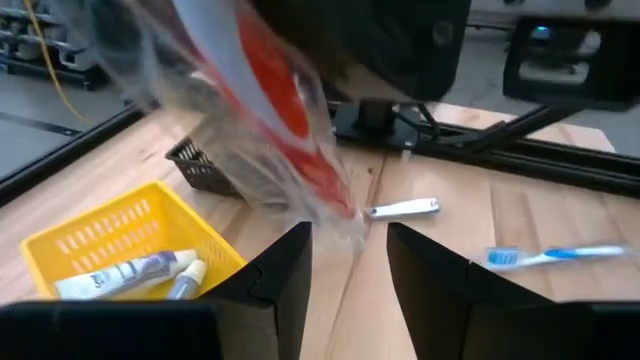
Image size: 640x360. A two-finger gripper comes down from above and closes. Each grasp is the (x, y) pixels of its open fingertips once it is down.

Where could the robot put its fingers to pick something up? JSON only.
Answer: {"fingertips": [[537, 246], [559, 272]]}

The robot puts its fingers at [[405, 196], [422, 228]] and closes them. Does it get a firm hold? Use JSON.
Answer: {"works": true}

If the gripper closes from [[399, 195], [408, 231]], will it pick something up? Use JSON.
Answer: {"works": true}

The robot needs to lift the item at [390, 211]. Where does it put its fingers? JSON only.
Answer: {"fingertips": [[398, 201], [407, 224]]}

